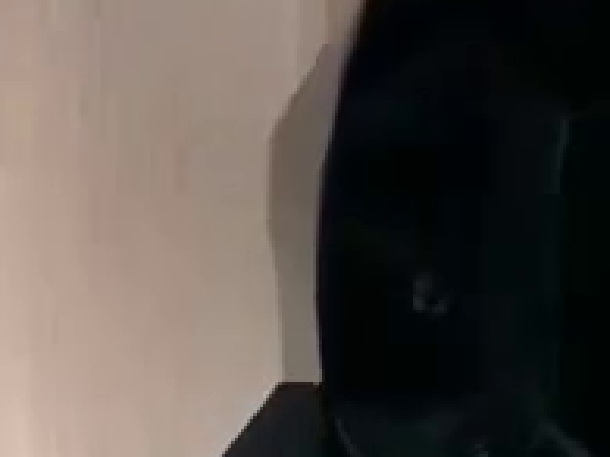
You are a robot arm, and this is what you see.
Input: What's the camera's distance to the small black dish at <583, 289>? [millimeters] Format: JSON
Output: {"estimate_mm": 144}
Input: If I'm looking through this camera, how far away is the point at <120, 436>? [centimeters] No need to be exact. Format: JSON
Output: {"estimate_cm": 20}
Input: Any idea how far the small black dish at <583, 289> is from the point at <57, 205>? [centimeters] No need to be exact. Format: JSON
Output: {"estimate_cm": 10}
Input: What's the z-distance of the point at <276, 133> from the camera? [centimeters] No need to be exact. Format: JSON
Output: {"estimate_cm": 19}
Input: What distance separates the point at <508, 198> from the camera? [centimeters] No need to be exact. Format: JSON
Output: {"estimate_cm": 14}
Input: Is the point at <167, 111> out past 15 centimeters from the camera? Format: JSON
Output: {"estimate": true}
